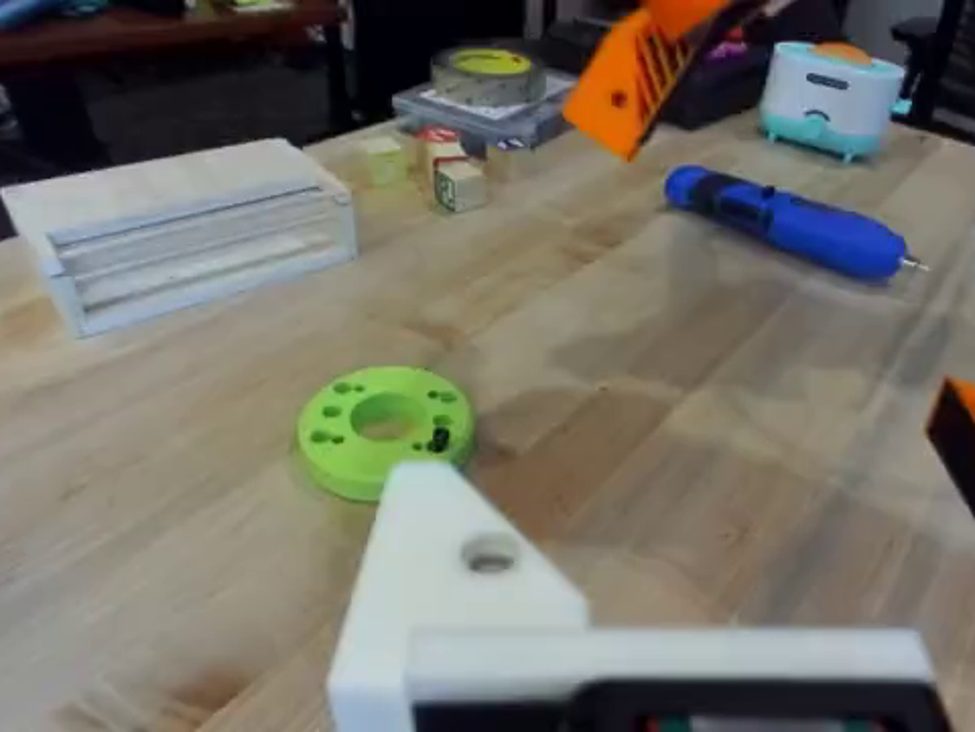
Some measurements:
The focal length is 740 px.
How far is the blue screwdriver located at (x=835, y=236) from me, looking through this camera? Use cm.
56.8 cm
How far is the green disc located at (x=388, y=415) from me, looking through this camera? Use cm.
40.6 cm
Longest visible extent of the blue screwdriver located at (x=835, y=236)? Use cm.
22.7 cm
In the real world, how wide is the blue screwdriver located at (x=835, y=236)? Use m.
0.041 m
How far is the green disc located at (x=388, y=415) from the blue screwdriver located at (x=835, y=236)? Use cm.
36.4 cm
